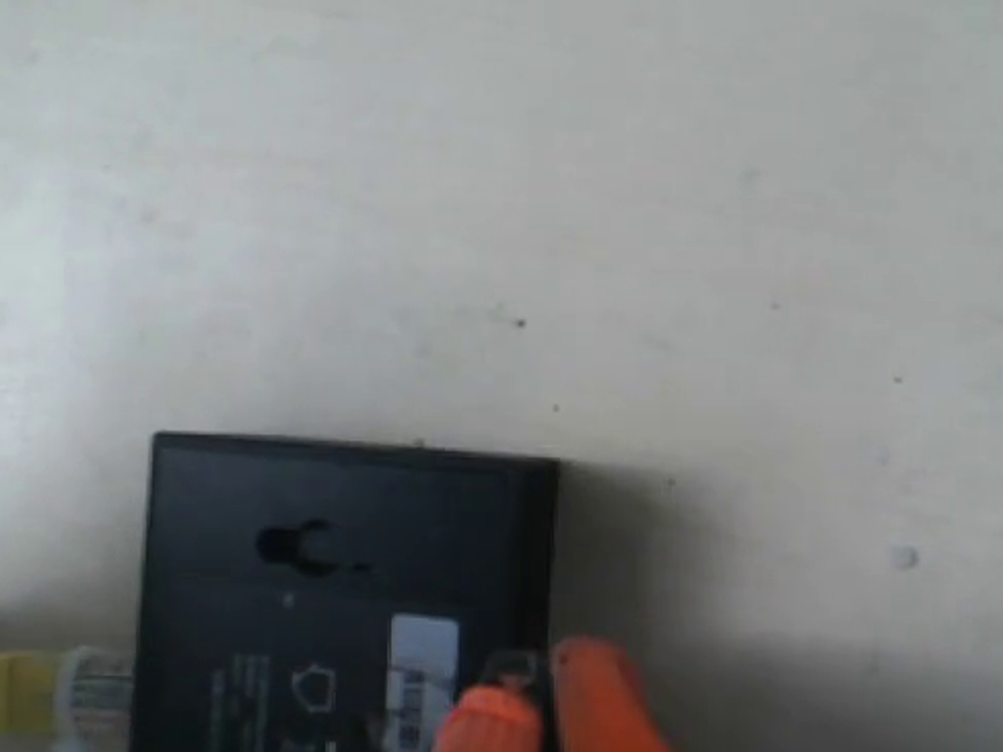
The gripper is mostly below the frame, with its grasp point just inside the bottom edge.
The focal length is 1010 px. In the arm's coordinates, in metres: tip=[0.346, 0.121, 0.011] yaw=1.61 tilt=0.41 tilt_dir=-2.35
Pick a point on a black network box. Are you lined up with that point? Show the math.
Black network box: pixel (334, 586)
Spot straight below the gripper: (607, 657)
Error right in the picture: about -0.028 m
Error up in the picture: about 0.014 m
Picture right, in the arm's axes = (cos(yaw), sin(yaw)) = (cos(1.61), sin(1.61)) = (-0.039, 0.999)
Picture up, in the arm's axes = (-sin(yaw), cos(yaw)) = (-0.999, -0.039)
Move = error right * picture right + error up * picture up = -0.028 * (-0.039, 0.999) + 0.014 * (-0.999, -0.039) = (-0.013, -0.029) m
Goal = tip + move = (0.346, 0.121) + (-0.013, -0.029) = (0.333, 0.092) m
Distance to move = sqrt((-0.013)^2 + (-0.029)^2) = 0.032 m
Lined up (within 0.02 m)? 0.032 >= 0.02, so no
